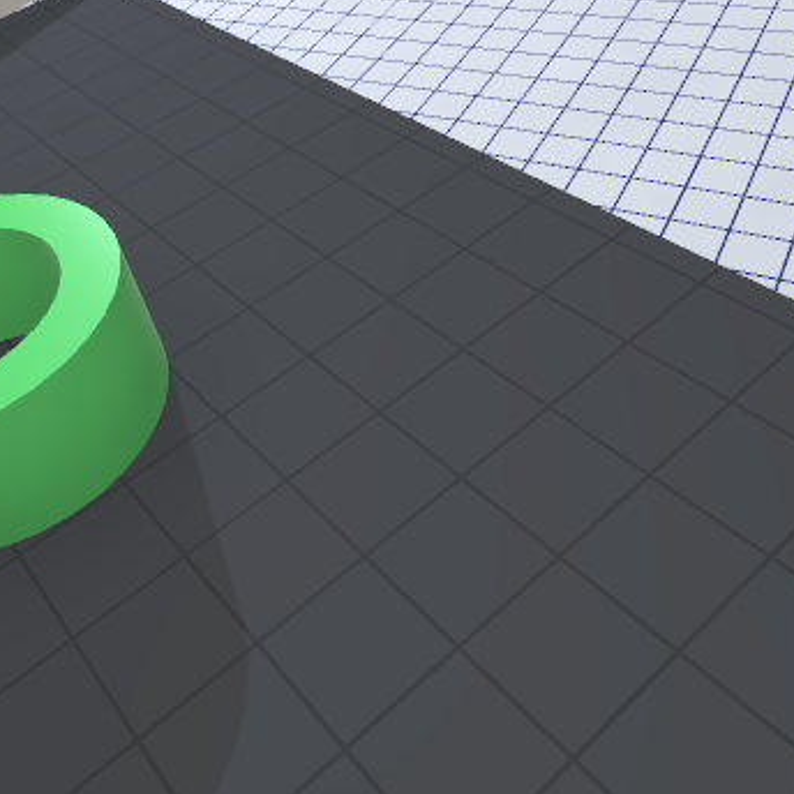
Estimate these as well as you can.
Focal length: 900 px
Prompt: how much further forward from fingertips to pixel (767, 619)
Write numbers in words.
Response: Ten centimetres.

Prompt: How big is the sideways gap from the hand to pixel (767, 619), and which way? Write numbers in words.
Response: Right: nine centimetres.

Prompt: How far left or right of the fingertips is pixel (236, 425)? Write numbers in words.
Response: Left: four centimetres.

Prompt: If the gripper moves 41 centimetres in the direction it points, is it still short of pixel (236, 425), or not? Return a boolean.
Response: False

